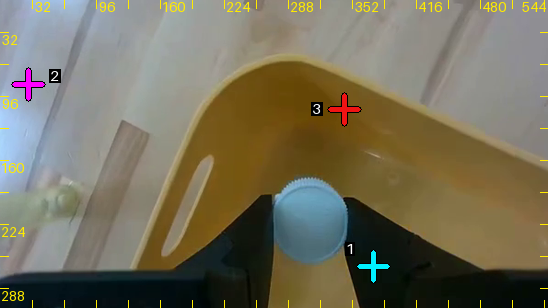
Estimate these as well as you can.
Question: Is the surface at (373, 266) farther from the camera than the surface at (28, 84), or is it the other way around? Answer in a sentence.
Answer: The surface at (28, 84) is the more distant one.

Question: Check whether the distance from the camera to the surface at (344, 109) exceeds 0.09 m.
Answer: Yes.

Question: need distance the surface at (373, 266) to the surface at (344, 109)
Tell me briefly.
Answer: Best guess: 0.076 m.

